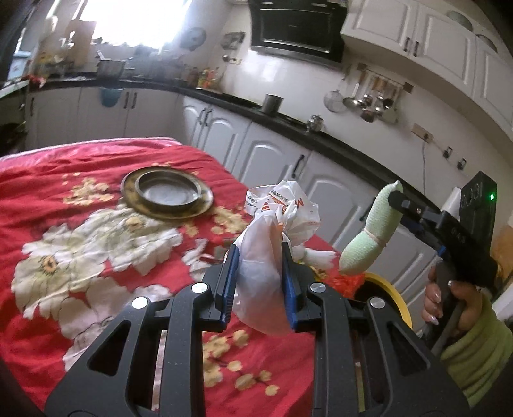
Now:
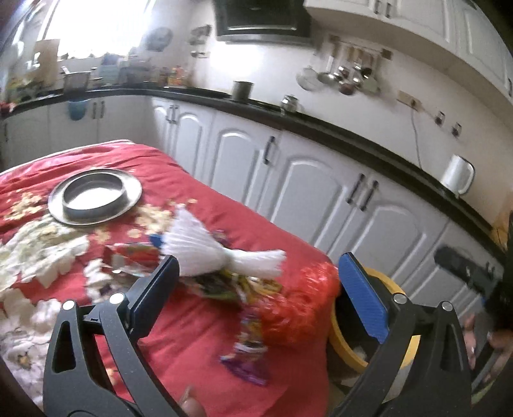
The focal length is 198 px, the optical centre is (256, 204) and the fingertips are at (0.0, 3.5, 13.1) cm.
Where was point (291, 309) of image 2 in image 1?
[341, 287]
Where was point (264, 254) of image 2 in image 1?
[323, 252]
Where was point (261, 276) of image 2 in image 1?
[319, 268]
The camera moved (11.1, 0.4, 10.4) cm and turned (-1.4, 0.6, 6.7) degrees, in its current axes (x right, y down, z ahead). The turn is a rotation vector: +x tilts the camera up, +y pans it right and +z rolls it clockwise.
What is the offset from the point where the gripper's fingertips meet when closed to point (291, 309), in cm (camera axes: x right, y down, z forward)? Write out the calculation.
In image 1: (341, 287)
Lens distortion: too large to triangulate
Estimated depth: about 17.5 cm
Right of the camera: about 3.5 cm
Down from the camera: about 10.5 cm
Offset = (right, down, depth) - fingertips = (3.5, 10.5, 17.5) - (0.0, 3.5, 13.1) = (3.5, 7.0, 4.4) cm
Between the fingers? no
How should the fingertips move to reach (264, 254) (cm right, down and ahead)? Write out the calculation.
In image 1: (323, 252)
Lens distortion: too large to triangulate
Estimated depth: about 21.9 cm
Right of the camera: about 0.9 cm
Down from the camera: about 5.7 cm
Offset = (right, down, depth) - fingertips = (0.9, 5.7, 21.9) - (0.0, 3.5, 13.1) = (0.9, 2.2, 8.8) cm
Between the fingers? no
